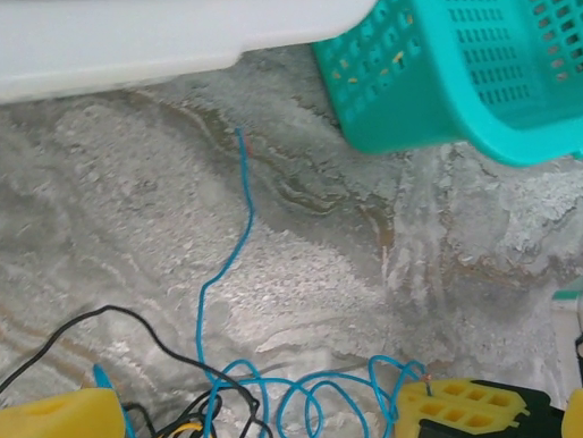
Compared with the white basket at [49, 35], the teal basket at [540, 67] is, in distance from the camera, farther.
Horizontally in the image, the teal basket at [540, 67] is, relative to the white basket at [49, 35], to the right.
